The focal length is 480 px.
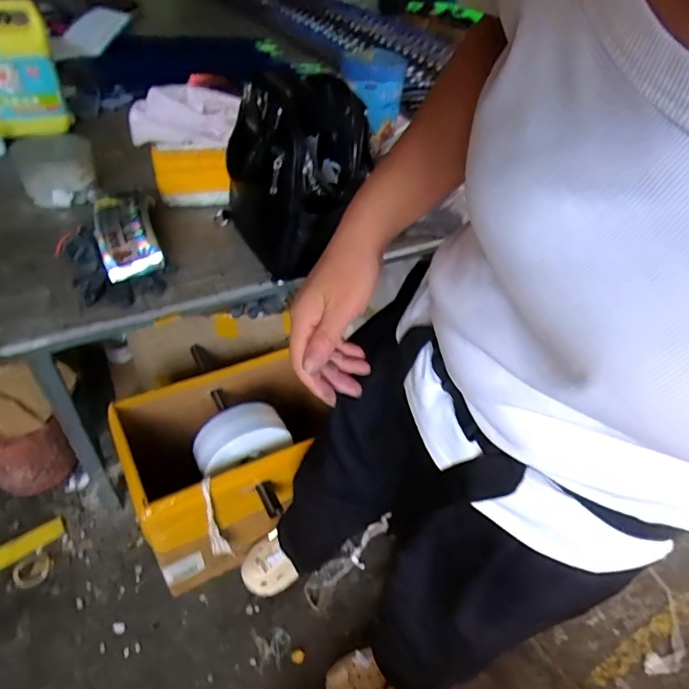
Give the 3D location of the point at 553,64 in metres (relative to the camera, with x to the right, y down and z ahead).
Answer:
(0.087, -0.116, 0.199)

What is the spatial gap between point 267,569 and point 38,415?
1.907 ft

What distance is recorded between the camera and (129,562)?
1087 mm

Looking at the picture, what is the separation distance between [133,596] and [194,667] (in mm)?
204

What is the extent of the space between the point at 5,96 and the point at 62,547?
94.2 cm

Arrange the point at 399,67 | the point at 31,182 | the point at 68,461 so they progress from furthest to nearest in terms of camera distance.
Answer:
the point at 68,461
the point at 399,67
the point at 31,182

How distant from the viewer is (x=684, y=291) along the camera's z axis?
178 millimetres

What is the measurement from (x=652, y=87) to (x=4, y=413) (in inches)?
46.15

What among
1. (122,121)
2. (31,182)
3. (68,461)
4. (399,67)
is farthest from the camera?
(68,461)

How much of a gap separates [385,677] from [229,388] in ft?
2.154

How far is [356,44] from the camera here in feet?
4.888

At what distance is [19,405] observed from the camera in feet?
3.216

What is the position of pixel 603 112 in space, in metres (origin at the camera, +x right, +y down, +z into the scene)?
(0.100, -0.090, 0.186)

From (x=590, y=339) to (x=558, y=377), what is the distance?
0.112ft

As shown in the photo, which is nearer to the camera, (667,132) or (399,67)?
(667,132)

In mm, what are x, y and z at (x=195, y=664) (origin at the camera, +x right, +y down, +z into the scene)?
(-304, 652, 978)

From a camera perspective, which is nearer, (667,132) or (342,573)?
(667,132)

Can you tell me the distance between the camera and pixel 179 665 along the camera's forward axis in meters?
0.976

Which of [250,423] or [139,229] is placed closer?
[139,229]

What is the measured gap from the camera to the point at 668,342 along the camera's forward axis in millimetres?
188

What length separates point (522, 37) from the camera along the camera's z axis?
0.207 meters

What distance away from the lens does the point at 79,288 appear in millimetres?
623

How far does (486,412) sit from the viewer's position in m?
0.323
